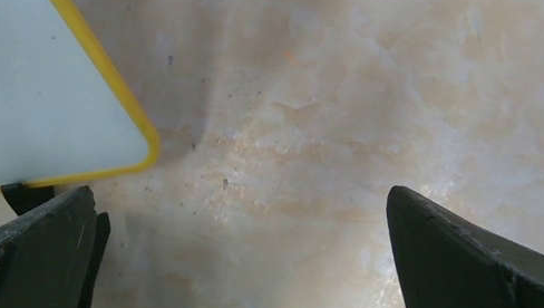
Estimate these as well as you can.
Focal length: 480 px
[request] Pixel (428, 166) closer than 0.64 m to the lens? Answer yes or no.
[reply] Yes
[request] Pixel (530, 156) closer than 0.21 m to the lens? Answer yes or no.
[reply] No
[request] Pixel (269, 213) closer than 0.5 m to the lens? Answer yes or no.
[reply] Yes
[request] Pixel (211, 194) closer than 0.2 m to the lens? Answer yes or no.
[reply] No
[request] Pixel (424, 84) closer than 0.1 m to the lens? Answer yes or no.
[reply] No
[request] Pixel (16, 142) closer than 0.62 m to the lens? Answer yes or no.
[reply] Yes
